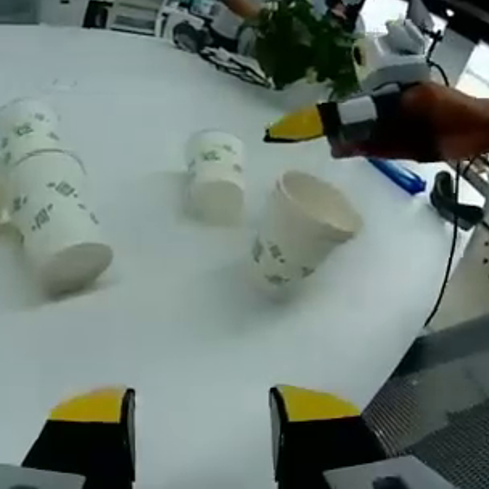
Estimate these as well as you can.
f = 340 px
Prompt: What's the actual width across the upturned cup?
Response: ~56 millimeters

Prompt: What's the end-to-end length of the upturned cup?
Response: ~103 millimeters

Prompt: Depth reading at the green potted plant?
Response: ~672 millimeters

